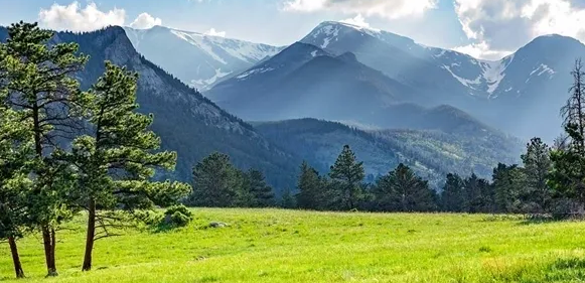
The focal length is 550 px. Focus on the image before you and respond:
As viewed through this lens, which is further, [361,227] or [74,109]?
[361,227]

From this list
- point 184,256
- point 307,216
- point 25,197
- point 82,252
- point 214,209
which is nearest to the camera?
point 25,197

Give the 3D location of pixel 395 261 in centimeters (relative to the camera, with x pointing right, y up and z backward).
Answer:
(318, -371, -1707)

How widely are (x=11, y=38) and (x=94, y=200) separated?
34.5ft

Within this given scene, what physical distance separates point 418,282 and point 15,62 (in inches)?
918

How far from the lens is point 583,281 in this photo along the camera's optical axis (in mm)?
9873

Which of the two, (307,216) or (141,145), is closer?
(141,145)

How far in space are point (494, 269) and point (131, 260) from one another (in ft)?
103

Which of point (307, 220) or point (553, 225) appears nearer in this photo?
point (553, 225)

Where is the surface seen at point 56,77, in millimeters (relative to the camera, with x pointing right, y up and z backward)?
(-12775, 3493, -29435)

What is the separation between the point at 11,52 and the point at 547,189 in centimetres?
7192

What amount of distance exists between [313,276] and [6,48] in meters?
23.7

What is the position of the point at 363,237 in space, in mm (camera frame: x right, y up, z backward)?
(4901, -6571, -37802)

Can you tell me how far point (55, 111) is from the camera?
103ft

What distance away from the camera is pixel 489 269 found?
458 inches

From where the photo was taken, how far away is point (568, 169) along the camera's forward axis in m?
46.2

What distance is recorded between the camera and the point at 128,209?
3079cm

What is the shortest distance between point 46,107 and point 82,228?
92.2 ft

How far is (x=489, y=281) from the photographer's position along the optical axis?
1077 centimetres

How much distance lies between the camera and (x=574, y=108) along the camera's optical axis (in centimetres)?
4701

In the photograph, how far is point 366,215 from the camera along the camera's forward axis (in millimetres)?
58475

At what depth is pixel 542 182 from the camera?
79901 millimetres

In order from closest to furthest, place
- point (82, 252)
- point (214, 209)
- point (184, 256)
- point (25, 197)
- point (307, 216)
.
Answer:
point (25, 197)
point (184, 256)
point (82, 252)
point (307, 216)
point (214, 209)
